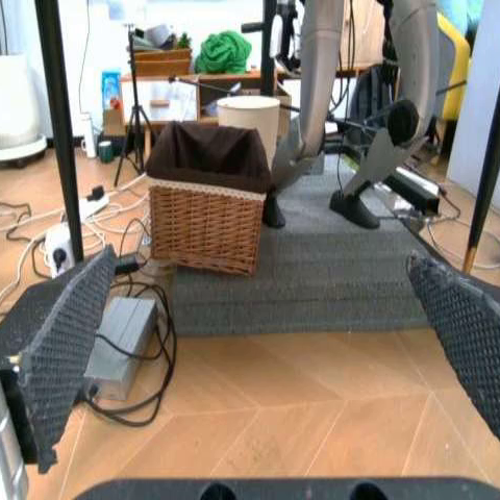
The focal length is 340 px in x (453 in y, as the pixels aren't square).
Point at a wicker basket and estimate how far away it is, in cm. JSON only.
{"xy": [206, 211], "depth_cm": 87.0}
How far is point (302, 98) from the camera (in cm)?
91.0
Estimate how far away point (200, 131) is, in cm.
118.4
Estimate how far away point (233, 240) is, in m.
0.900
